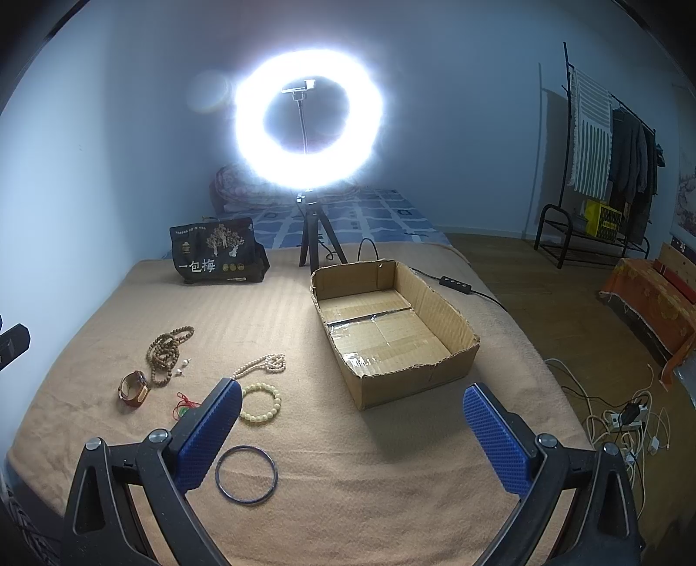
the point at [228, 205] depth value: 1116 millimeters
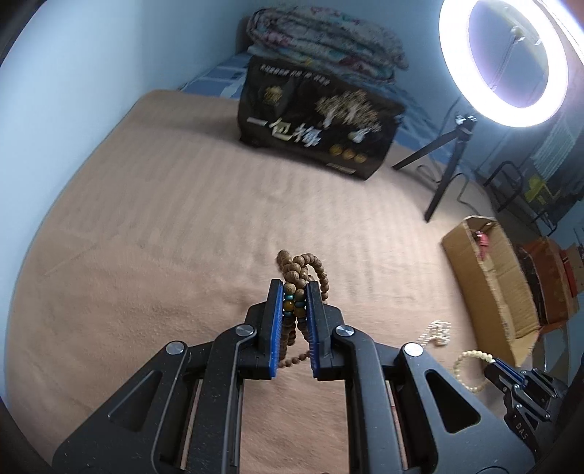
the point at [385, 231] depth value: 303 millimeters
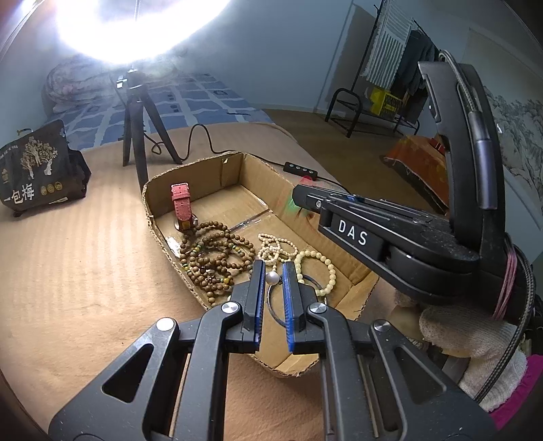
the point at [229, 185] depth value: 338 millimeters
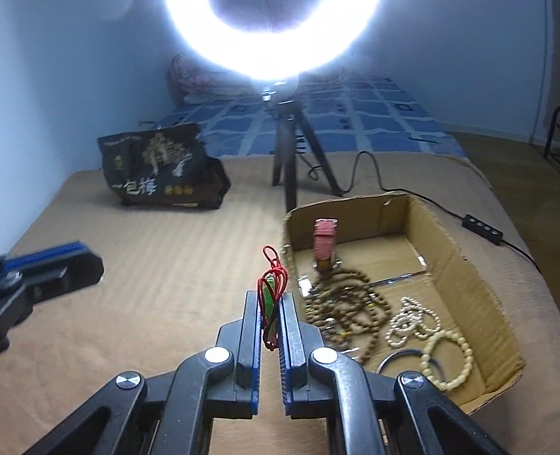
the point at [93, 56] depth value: 626 millimeters
